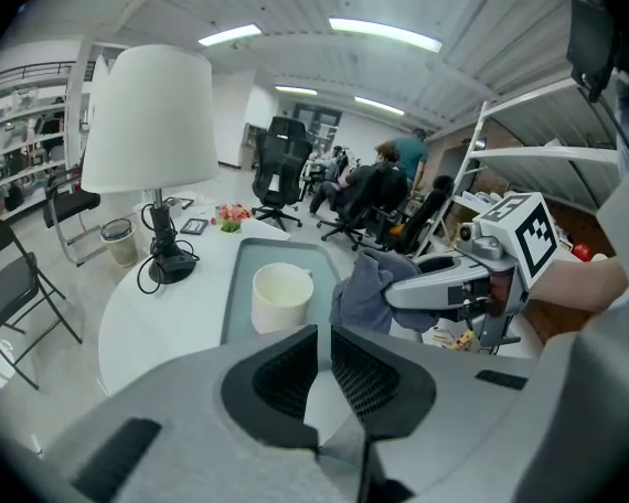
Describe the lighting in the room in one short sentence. The room is brightly lit by long, white ceiling lights.
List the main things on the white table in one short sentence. The table holds a lamp, a tray, a mug, a dark blue cloth and a small pot of red flowers.
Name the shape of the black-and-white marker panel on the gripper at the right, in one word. Square
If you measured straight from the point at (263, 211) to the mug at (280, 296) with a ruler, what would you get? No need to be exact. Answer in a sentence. The 3D distance between the point at (263, 211) and the mug at (280, 296) comes to 1.8 m.
